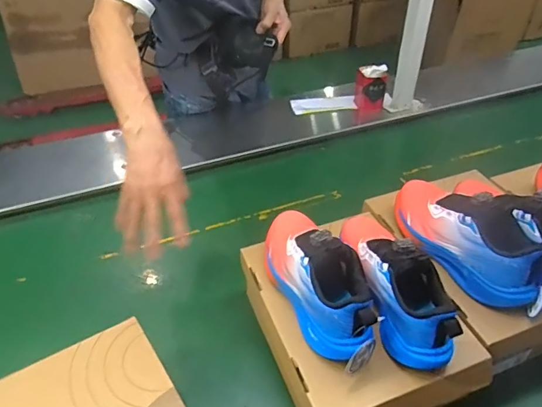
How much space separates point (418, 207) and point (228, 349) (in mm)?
378

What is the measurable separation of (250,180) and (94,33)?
49.8 cm

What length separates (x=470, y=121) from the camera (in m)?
1.242

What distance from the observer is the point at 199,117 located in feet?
4.010

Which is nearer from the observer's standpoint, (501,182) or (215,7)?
(501,182)

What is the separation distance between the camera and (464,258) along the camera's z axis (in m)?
0.621

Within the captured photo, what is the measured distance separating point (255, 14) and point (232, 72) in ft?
0.543

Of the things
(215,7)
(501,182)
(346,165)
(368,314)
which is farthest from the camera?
(346,165)

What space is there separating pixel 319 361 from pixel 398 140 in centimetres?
83.5

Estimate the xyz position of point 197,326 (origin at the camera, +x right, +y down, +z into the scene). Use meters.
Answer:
(-0.123, 0.207, 0.736)

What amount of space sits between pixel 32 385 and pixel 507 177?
0.823 m

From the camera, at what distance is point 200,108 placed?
3.934 ft

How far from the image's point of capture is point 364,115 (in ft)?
3.964

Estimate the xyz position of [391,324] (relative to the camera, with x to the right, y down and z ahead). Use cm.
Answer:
(15.0, 15.0, 54.7)

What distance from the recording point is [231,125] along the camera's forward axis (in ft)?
4.188

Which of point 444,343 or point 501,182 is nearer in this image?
point 444,343

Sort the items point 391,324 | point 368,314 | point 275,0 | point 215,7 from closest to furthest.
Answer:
1. point 368,314
2. point 391,324
3. point 215,7
4. point 275,0

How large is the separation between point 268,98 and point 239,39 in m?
0.364

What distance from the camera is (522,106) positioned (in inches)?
51.12

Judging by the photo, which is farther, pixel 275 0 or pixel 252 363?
pixel 275 0

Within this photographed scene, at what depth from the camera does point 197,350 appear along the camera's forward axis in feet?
2.297

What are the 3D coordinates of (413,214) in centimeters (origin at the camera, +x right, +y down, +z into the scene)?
(22.5, 1.7, 69.2)

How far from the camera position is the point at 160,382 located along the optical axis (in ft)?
1.752
